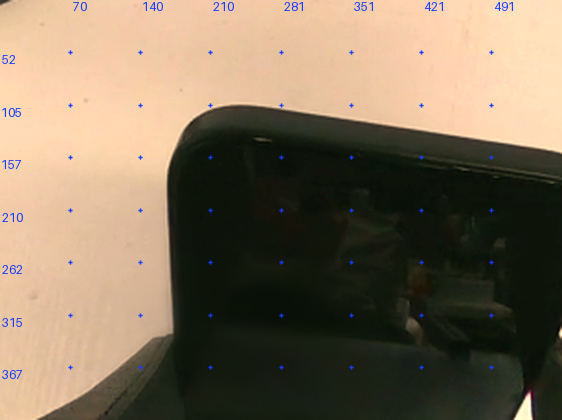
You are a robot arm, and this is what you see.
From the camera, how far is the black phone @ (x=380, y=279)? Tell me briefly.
The camera is 12.3 cm from the black phone @ (x=380, y=279).
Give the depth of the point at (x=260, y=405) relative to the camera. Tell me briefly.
14.9 cm from the camera.
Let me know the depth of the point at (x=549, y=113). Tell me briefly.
30.6 cm or so.
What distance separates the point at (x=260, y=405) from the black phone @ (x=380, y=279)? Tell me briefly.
Roughly 4.4 cm in a straight line.
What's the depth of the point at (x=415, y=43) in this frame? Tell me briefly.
The camera is 31.5 cm from the point at (x=415, y=43).
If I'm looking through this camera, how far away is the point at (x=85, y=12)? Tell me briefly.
Close to 32.4 cm.
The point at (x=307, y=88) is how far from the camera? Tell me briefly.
Around 31.3 cm.
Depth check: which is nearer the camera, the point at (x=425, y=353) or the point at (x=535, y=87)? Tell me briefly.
Closer: the point at (x=425, y=353)
